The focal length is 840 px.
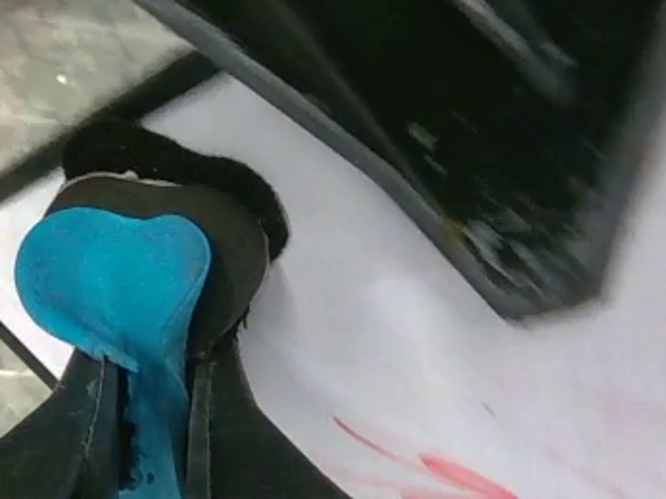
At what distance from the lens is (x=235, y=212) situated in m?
0.121

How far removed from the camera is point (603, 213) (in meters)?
0.101

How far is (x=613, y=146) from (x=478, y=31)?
1.9 centimetres

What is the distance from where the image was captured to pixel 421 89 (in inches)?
3.71

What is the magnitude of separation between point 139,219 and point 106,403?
0.027 metres

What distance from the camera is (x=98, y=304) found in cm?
11.8

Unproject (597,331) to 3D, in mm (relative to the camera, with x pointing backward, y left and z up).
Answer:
(-259, -76, -24)

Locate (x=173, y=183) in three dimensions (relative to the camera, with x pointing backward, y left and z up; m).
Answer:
(-0.128, 0.025, 0.010)

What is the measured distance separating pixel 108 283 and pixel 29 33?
0.146m

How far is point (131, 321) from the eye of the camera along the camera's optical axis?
0.117 meters

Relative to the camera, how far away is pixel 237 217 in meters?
0.120

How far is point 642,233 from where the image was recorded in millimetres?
258

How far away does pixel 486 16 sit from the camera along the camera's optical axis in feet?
0.286

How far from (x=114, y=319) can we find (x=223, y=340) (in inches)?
0.81

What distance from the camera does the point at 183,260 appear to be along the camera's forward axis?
0.117 m

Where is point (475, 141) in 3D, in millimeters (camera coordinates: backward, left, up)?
(-98, -15, 12)

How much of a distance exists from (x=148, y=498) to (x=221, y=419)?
3.7 centimetres
